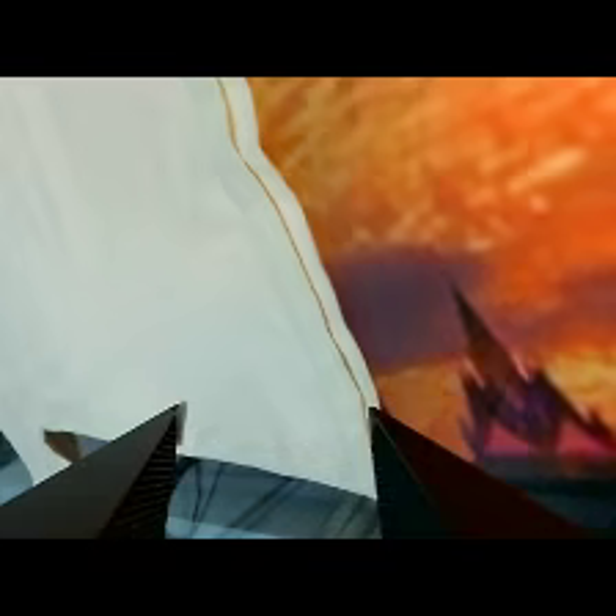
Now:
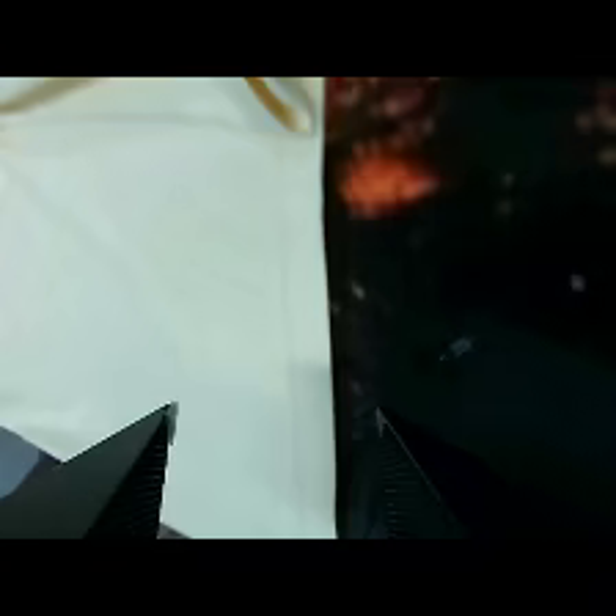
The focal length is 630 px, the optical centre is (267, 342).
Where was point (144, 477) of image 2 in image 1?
on the gripper
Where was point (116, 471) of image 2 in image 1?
on the gripper
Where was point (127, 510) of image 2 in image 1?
on the gripper
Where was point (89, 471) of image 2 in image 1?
on the gripper
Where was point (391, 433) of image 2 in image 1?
on the gripper
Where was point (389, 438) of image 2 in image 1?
on the gripper
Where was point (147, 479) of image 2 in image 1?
on the gripper
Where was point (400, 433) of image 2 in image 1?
on the gripper
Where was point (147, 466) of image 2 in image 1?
on the gripper
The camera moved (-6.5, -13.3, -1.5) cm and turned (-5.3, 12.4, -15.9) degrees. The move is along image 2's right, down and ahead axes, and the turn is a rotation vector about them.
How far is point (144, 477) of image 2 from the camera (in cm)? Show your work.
In image 1: it moves with the camera, so can't triangulate
Depth ≈ 17.5 cm
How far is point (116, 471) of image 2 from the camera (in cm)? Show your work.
In image 1: it moves with the camera, so can't triangulate
Depth ≈ 15.3 cm
